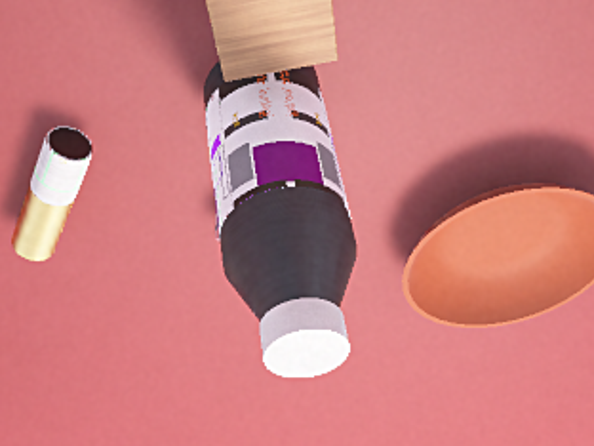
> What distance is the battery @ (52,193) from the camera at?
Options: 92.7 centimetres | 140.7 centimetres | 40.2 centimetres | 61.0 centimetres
40.2 centimetres
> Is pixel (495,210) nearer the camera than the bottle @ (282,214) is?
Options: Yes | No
No
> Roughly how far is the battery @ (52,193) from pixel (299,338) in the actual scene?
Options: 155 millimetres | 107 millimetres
155 millimetres
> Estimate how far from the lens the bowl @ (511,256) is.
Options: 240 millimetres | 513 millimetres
513 millimetres
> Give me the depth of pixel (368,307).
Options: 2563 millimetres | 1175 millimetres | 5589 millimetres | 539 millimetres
539 millimetres
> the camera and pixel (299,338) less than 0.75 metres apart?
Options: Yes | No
Yes
